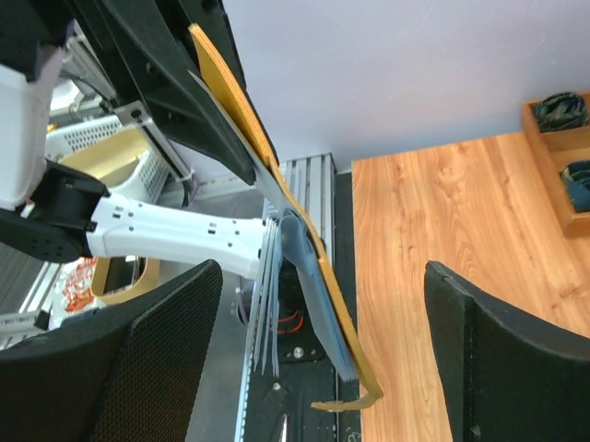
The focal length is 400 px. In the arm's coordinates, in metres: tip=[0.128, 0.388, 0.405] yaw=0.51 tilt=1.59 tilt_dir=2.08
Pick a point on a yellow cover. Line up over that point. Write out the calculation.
Yellow cover: at (220, 82)
Spot straight below the gripper: (322, 270)
Gap right in the picture ≈ -0.039 m
Gap up in the picture ≈ 0.076 m
Picture right, in the arm's axes = (cos(yaw), sin(yaw)) = (cos(0.51), sin(0.51)) = (0.873, 0.488)
Picture up, in the arm's axes = (-sin(yaw), cos(yaw)) = (-0.488, 0.873)
Move = gap right * picture right + gap up * picture up = -0.039 * (0.873, 0.488) + 0.076 * (-0.488, 0.873) = (-0.071, 0.047) m
Target = tip + move = (0.128, 0.388) + (-0.071, 0.047) = (0.057, 0.435) m
Distance to move = sqrt((-0.071)^2 + 0.047^2) = 0.085 m
Lined up before moving (within 0.02 m)? 0.085 >= 0.02, so no
